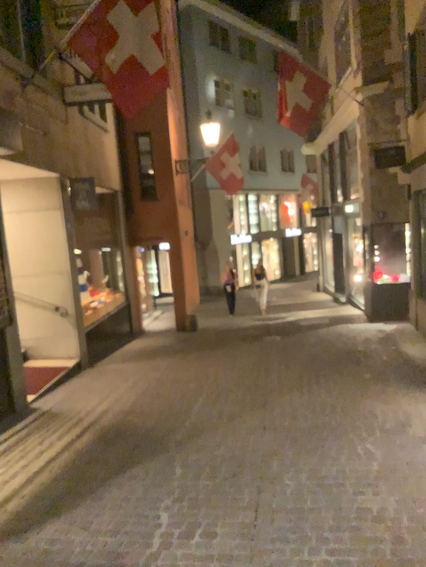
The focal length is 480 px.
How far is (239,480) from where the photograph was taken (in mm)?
3410

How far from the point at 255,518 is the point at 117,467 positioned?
1.33 m

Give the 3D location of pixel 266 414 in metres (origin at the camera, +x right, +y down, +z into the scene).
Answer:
(0.55, 1.39, 4.85)

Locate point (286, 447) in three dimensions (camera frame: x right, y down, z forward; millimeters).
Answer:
(612, 1407, 3953)

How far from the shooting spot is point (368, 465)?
352 cm

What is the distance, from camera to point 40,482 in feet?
11.7

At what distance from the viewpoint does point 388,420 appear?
4.37m

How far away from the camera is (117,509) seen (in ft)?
10.2

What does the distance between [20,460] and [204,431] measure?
1.60 m

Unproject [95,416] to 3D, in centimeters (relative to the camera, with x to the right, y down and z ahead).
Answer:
(-121, 145, 497)

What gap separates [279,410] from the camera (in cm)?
495

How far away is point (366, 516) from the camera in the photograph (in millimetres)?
2850

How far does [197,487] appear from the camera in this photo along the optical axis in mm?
3354

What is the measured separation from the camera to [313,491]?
3170mm
